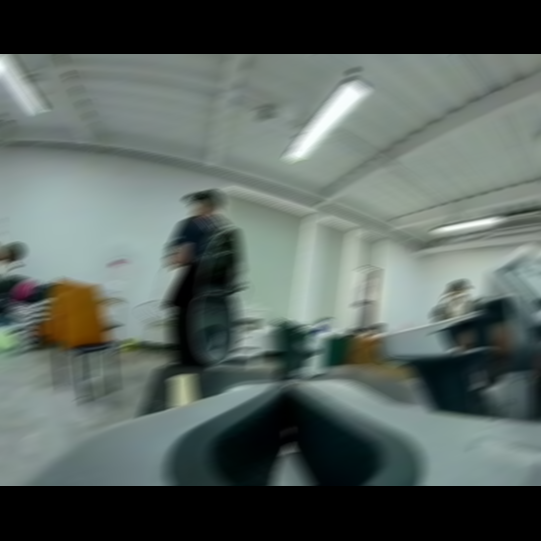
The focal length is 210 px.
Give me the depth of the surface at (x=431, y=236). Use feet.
13.8 feet.
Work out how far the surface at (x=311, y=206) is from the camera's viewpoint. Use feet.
12.3 feet.
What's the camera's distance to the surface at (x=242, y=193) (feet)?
11.0 feet.
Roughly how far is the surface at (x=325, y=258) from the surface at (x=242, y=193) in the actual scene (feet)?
6.2 feet.
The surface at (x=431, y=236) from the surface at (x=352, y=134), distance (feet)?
12.0 feet.
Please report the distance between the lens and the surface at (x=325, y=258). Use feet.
12.6 feet.
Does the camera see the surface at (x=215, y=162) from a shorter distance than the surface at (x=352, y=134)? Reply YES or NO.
NO.
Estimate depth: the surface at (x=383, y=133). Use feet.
6.4 feet.
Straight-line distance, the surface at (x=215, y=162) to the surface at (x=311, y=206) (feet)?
6.0 feet.
